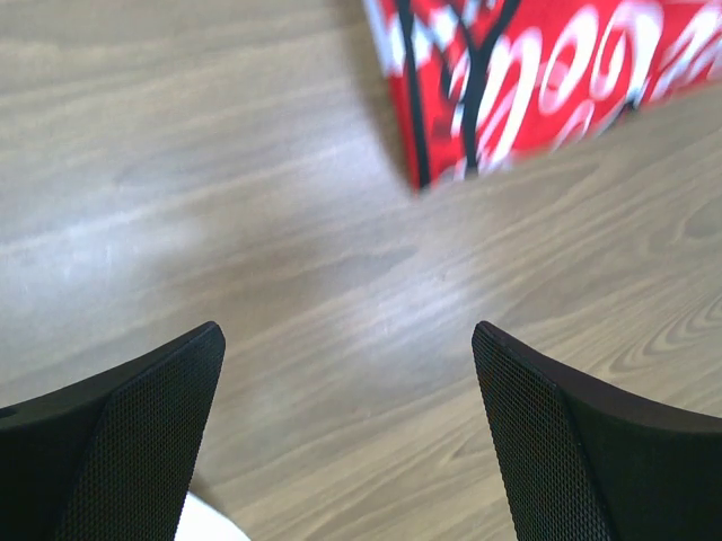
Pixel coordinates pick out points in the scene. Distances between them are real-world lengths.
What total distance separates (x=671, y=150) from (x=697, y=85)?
0.042 meters

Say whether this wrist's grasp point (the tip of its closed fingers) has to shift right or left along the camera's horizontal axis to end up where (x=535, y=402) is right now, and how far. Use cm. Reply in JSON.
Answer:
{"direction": "right", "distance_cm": 4.4}

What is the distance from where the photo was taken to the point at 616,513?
0.066 metres

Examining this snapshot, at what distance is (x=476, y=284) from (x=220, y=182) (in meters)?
0.151

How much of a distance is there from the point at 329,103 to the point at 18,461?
0.198m

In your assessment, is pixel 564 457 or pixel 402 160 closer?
pixel 564 457

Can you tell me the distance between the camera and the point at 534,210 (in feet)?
0.865

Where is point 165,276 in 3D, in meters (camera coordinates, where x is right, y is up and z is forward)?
(-0.095, 0.000, 0.209)

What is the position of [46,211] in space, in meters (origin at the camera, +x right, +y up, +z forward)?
(-0.140, 0.028, 0.192)

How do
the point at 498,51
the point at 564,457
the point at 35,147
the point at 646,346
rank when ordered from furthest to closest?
the point at 646,346 > the point at 498,51 > the point at 35,147 > the point at 564,457

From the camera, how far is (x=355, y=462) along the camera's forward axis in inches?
9.84

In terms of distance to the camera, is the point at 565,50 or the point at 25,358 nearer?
the point at 25,358

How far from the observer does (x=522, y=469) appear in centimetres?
10.5

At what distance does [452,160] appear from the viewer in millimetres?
221

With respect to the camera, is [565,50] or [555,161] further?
[555,161]

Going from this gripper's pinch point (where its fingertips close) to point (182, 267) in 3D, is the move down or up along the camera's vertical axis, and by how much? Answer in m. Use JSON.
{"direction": "up", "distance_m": 0.023}

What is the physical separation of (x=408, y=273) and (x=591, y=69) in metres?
0.146

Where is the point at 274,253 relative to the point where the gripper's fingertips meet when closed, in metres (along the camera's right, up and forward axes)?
(-0.039, 0.030, 0.074)

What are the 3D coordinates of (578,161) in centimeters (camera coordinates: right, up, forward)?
(13.1, 7.0, 26.9)

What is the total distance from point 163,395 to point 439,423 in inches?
7.57

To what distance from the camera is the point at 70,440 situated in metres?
0.073

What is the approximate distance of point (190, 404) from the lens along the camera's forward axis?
0.121 metres

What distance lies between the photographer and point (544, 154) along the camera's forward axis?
261 mm

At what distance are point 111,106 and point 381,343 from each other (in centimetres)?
17.4

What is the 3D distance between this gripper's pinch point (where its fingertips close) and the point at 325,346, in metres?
0.090

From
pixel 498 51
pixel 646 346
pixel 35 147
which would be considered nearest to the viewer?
pixel 35 147

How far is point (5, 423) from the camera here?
0.068 meters
